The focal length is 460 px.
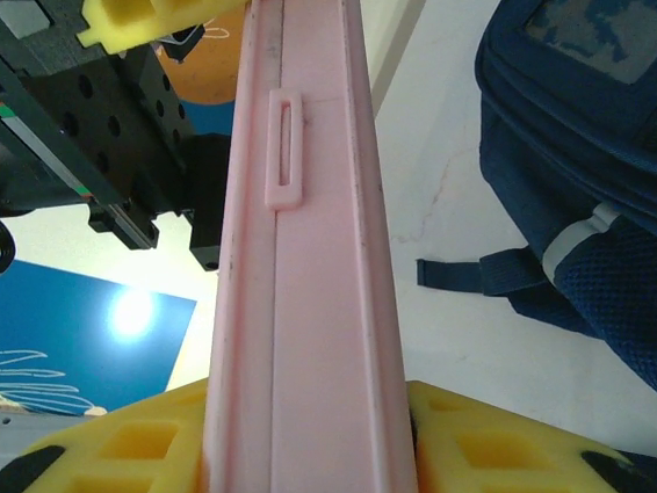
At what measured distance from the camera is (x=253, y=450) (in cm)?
6.3

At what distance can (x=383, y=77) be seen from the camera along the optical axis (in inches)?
24.76

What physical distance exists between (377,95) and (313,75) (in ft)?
1.881

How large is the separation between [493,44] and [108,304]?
0.582 metres

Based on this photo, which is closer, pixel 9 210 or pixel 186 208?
pixel 9 210

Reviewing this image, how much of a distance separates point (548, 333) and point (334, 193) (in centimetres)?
26.8

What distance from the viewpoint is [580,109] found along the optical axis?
0.620 ft

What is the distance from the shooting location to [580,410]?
0.875 ft

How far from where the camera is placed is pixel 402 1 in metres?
0.626

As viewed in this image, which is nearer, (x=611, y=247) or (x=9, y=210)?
(x=9, y=210)

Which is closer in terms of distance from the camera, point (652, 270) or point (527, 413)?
point (652, 270)

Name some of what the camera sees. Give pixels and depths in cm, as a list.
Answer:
- case (305, 306): 7.2 cm
- bag (596, 109): 18.3 cm

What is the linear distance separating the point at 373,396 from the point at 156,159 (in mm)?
137

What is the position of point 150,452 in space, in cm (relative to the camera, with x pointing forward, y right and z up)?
(7.0, -2.8, -3.2)

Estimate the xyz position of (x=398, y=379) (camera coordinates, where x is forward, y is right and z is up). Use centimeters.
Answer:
(6.7, 1.0, -1.9)

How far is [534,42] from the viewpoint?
0.220m

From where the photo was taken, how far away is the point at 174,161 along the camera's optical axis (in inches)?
7.33

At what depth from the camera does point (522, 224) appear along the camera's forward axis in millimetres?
246
